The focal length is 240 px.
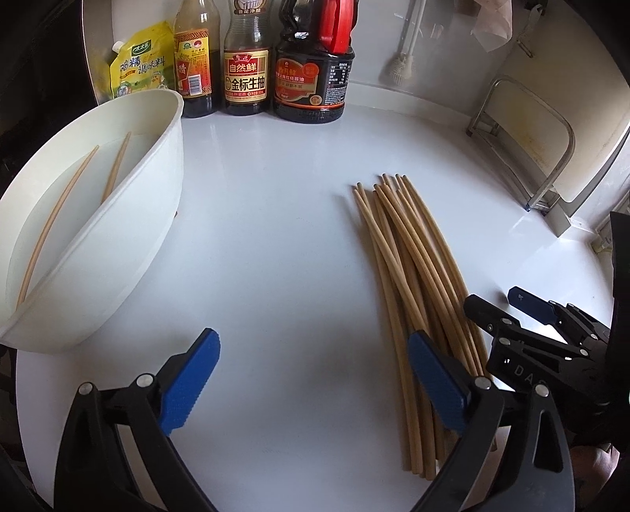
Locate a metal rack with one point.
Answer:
(528, 145)

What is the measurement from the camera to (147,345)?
0.124 metres

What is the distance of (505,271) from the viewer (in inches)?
7.61

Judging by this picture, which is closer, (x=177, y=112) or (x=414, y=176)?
(x=177, y=112)

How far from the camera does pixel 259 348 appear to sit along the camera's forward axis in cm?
13.6

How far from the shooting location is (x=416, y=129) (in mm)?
324

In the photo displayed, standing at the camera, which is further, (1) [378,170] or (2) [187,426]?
(1) [378,170]

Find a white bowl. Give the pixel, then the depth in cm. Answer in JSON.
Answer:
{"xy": [130, 236], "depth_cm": 10.6}

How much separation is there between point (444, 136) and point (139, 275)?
458mm

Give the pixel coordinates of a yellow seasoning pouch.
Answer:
(135, 63)

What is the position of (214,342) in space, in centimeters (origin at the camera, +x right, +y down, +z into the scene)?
(-5.0, 3.9, 10.9)

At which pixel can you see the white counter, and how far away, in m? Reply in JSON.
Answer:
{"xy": [275, 244], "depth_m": 0.176}

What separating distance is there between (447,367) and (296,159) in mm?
225

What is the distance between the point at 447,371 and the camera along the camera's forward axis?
77 millimetres

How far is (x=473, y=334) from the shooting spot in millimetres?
147

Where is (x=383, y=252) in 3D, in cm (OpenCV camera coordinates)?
(5.1, -0.9, 17.3)

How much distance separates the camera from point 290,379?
129mm

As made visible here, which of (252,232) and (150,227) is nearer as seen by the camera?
(150,227)

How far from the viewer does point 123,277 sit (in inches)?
4.48

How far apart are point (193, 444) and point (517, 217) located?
427 mm

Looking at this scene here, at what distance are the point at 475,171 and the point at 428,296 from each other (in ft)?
0.860
